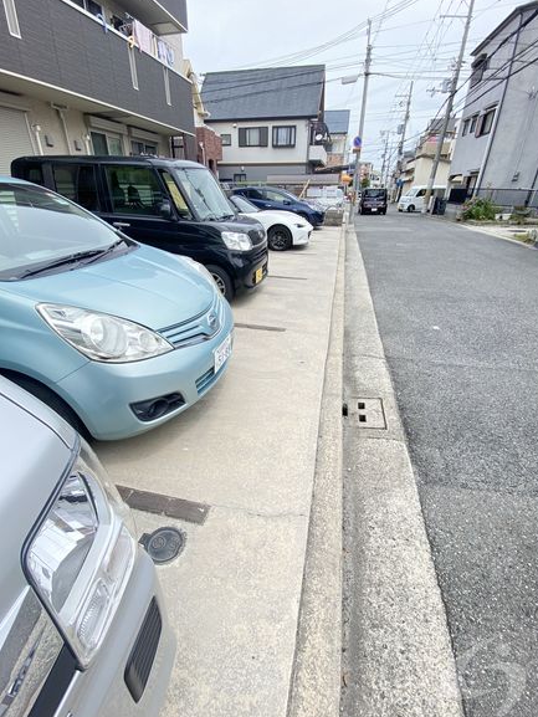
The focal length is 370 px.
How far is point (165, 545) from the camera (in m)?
1.664
